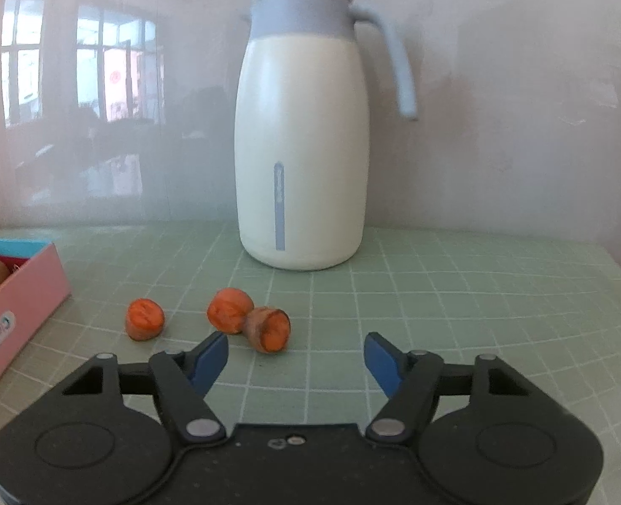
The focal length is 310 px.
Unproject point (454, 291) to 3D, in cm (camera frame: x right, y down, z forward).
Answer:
(13.1, 3.4, 26.3)

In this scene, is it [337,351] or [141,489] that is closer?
[141,489]

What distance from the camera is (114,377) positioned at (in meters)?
0.07

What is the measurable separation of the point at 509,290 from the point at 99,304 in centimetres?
38.6

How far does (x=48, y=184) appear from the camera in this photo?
0.39m

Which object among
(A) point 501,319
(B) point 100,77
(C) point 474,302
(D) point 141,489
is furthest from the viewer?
(B) point 100,77

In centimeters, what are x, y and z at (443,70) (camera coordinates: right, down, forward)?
(15.9, -21.7, 30.6)

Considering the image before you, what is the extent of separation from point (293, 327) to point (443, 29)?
369 millimetres

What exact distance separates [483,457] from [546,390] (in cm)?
18.6

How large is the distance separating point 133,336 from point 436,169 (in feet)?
1.21

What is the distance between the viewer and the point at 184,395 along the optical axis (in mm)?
66

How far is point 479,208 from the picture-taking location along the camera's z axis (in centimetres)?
37.9

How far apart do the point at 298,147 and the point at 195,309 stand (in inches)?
5.97

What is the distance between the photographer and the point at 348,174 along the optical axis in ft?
0.85

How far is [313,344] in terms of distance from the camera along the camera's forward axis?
0.684 ft

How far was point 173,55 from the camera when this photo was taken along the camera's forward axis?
30.9cm

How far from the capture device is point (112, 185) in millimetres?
387

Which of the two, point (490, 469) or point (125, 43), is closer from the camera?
point (490, 469)

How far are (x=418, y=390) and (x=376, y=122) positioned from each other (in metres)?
0.33

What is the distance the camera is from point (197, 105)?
34.0 cm

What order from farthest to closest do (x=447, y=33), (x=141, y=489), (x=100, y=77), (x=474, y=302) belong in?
(x=100, y=77) → (x=447, y=33) → (x=474, y=302) → (x=141, y=489)

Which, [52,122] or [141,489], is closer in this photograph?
[141,489]

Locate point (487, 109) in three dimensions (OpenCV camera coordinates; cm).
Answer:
(22.2, -18.1, 32.0)
